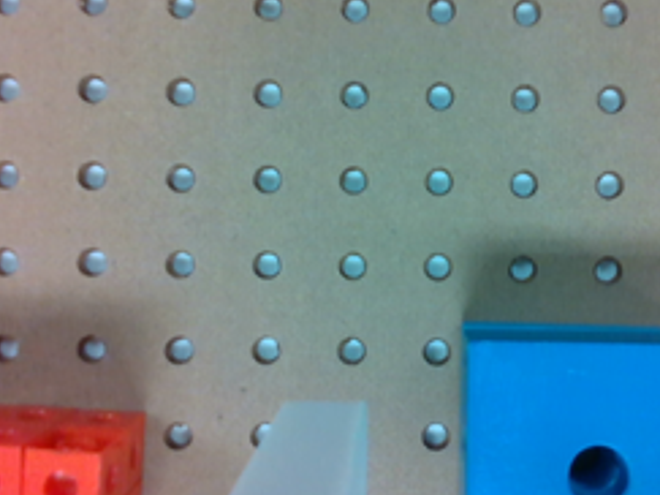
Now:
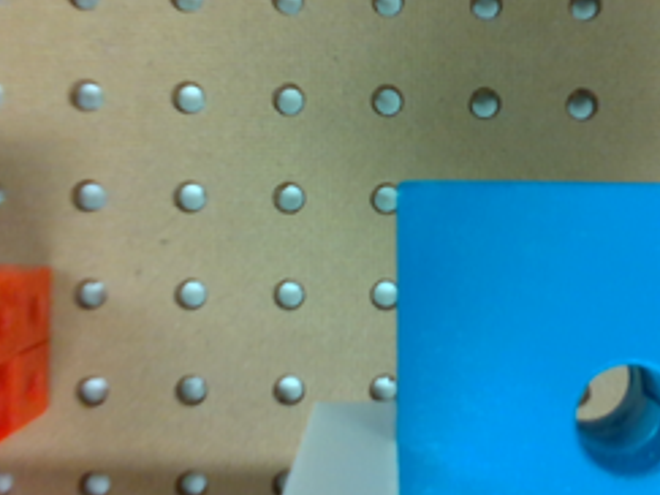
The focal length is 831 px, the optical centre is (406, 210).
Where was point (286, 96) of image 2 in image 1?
[350, 261]
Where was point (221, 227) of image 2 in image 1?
[293, 377]
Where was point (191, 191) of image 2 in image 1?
[266, 344]
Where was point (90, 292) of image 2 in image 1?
[178, 433]
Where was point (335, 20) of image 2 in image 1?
[393, 198]
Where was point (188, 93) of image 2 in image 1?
[267, 260]
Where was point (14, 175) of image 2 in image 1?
[116, 332]
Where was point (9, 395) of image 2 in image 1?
out of view
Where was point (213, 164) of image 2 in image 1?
[286, 322]
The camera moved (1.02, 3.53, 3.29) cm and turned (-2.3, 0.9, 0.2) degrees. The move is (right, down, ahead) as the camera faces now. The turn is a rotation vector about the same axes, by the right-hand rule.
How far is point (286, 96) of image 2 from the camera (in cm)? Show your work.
Match in image 1: (350, 261)
Lens distortion: small
Without the rotation = (350, 261) rotated by (2.3, -0.9, -0.2) degrees = (337, 228)
Parallax in y = 228 - 96 = 132 px
Pixels from centre = 228 - 210 = 18 px
Depth = (focal length * move down - pixels from centre * move ahead) / parallax = (831 * 3.53 - 18 * 3.29) / 132 = (2933.43 - 59.22) / 132 = 2874.21 / 132 = 21.8 cm
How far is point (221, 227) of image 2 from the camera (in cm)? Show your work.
Match in image 1: (293, 377)
Lens distortion: small
Without the rotation = (293, 377) rotated by (2.3, -0.9, -0.2) degrees = (281, 343)
Parallax in y = 343 - 227 = 116 px
Pixels from centre = 343 - 210 = 133 px
Depth = (focal length * move down - pixels from centre * move ahead) / parallax = (831 * 3.53 - 133 * 3.29) / 116 = (2933.43 - 437.57) / 116 = 2495.86 / 116 = 21.5 cm
